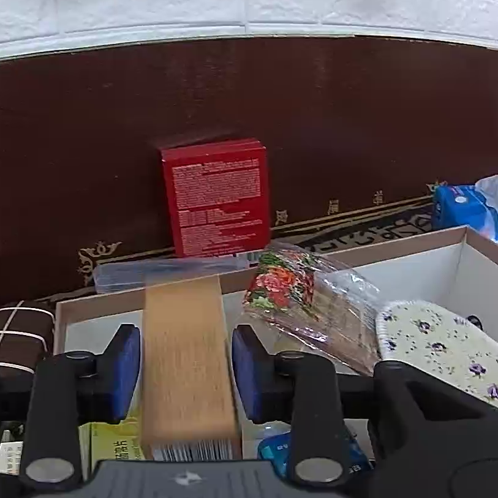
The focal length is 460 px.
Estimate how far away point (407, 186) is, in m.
0.538
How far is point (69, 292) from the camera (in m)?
0.450
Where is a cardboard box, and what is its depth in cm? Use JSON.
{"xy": [456, 270], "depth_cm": 29.0}
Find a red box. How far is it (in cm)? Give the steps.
Position in the image: (218, 182)
Edges: (212, 143), (225, 254)
Size in the image = √((225 - 212)² + (254 - 143)²) = 112 px
Actual size ≈ 10.3 cm
Distance from the camera = focal length × actual size / size in the image = 460 × 10.3 / 112 = 42.3 cm
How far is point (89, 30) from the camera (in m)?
0.378
